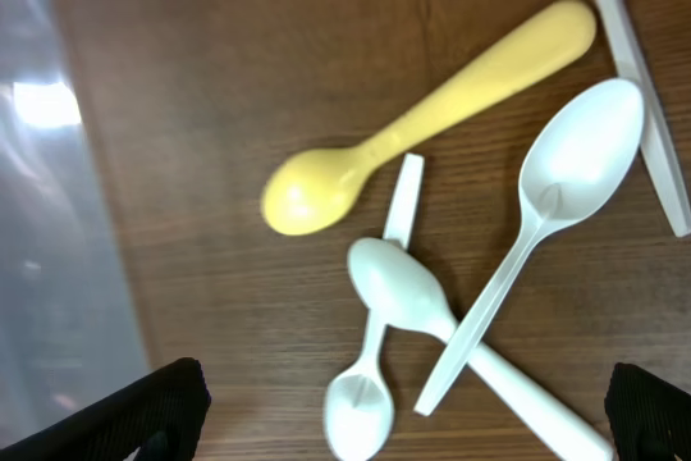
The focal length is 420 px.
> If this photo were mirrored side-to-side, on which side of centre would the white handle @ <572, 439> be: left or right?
left
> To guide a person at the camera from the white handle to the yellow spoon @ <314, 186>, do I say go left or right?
left
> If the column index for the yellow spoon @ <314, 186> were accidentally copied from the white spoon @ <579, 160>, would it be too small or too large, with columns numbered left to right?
too large
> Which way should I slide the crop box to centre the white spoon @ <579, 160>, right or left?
right
